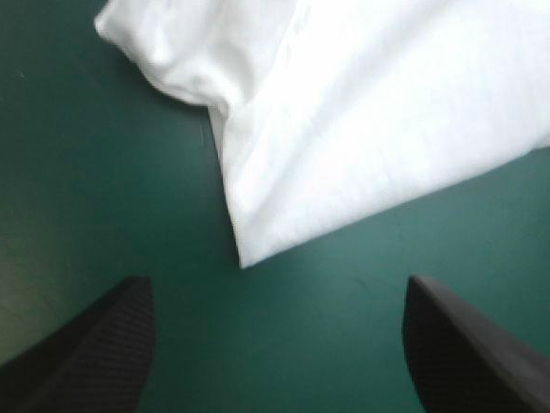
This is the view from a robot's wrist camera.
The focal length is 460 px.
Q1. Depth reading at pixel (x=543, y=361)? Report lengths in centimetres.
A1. 8.0 centimeters

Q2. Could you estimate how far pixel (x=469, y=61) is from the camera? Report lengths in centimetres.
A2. 21.6 centimeters

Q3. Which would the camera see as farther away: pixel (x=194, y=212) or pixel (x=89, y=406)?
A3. pixel (x=194, y=212)

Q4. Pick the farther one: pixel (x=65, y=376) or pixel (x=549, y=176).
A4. pixel (x=549, y=176)

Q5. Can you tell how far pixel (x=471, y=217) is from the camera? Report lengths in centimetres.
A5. 22.8 centimeters

